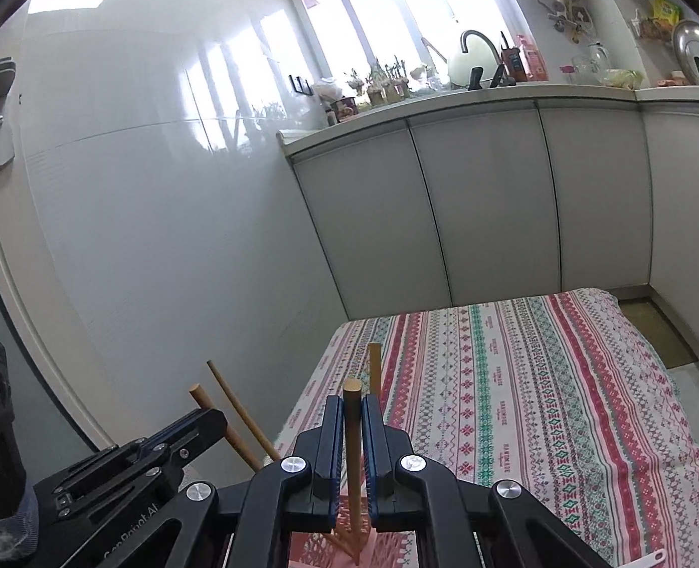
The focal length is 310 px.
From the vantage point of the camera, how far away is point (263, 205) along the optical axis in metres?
0.809

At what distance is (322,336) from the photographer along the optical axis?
0.993m

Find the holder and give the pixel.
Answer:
(348, 564)

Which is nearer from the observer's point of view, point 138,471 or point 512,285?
point 138,471

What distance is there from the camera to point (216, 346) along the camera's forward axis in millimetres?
580

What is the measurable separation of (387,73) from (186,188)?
47.75 inches

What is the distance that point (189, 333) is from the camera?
0.524 m

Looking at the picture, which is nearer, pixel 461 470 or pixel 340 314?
pixel 461 470

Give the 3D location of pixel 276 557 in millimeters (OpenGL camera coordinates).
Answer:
(-15, -53, -42)

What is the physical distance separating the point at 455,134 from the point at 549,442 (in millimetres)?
823

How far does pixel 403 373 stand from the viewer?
18.71 inches

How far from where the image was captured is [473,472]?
277 mm

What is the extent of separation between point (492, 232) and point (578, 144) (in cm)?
42.6

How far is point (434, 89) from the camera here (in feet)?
4.055

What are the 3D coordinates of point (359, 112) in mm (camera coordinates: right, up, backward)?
(44, 855, -1366)

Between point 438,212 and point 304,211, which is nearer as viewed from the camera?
point 438,212

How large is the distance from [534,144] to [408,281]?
630mm

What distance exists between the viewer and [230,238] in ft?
2.223

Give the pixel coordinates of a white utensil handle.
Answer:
[641,564]
